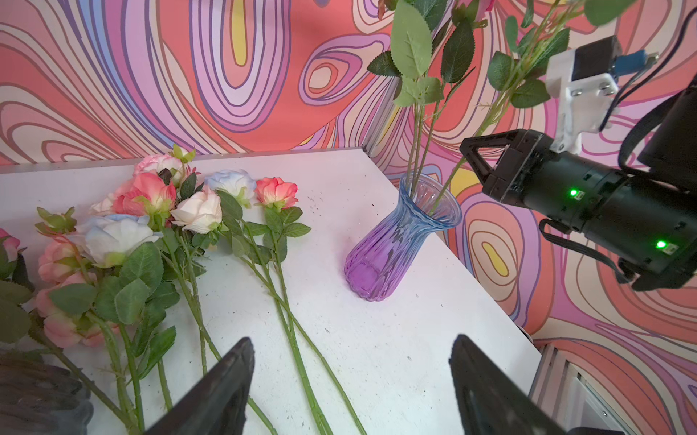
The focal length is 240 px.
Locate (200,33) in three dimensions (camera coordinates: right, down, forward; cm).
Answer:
(-25.4, -28.5, 41.1)

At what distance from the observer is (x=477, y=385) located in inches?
2.99

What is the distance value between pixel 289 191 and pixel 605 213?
439 millimetres

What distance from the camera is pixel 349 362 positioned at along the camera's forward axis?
373 millimetres

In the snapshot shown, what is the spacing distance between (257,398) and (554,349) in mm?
667

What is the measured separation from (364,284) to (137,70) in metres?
0.50

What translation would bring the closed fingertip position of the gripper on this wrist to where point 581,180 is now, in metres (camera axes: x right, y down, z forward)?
(0.197, -0.077, 0.113)

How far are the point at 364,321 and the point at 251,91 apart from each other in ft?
1.62

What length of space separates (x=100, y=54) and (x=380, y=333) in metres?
0.60

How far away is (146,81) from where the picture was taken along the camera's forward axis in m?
0.41

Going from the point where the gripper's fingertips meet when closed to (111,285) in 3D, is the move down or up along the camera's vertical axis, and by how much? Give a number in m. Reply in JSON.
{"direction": "down", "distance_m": 0.021}

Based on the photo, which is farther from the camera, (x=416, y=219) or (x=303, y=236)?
(x=303, y=236)

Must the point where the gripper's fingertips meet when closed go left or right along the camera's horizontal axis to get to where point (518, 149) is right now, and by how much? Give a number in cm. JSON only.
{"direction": "right", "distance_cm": 16.0}

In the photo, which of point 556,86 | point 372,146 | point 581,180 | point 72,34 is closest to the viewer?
point 581,180

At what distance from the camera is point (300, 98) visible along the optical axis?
0.61m

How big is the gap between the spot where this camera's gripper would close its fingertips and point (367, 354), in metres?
0.34

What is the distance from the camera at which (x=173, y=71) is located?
0.42 metres

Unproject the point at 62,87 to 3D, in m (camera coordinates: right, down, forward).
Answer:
(-0.425, -0.174, 0.357)

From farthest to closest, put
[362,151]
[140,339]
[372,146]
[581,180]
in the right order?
1. [372,146]
2. [362,151]
3. [140,339]
4. [581,180]

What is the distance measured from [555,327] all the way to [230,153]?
34.14 inches

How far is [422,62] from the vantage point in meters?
0.29

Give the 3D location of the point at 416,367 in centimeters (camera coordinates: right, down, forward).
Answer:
(11.2, 24.3, 41.1)

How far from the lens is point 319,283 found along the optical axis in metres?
0.44

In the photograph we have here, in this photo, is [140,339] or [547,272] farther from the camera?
[547,272]

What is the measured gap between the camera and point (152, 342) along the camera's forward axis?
272 mm

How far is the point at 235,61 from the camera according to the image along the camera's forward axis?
468 mm

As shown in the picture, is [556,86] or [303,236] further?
[303,236]
